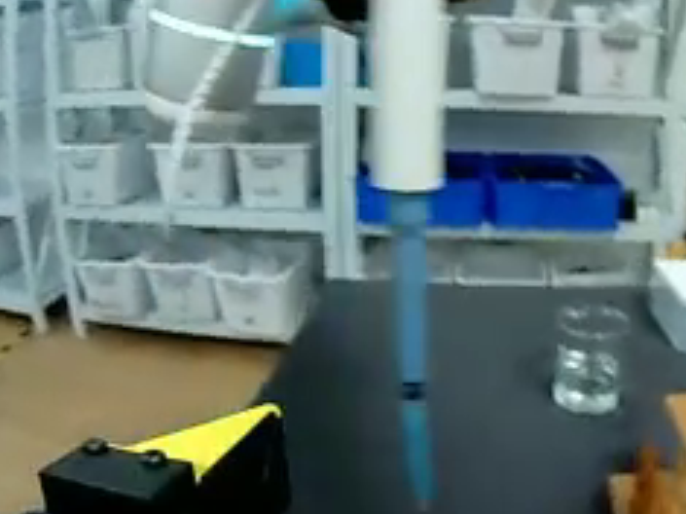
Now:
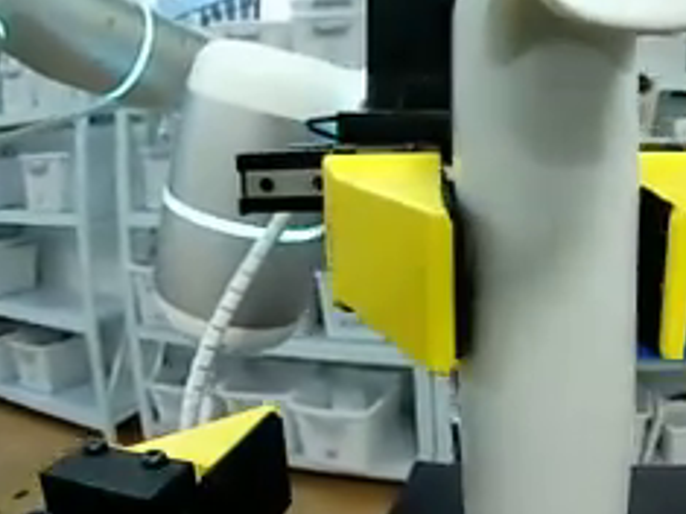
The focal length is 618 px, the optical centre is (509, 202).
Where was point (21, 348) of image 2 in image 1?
out of view
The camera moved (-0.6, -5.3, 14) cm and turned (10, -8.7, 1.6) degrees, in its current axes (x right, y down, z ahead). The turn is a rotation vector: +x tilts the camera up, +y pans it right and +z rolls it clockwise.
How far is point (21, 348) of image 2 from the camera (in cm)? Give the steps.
Match in image 1: out of view, so can't triangulate
Depth ≈ 213.0 cm
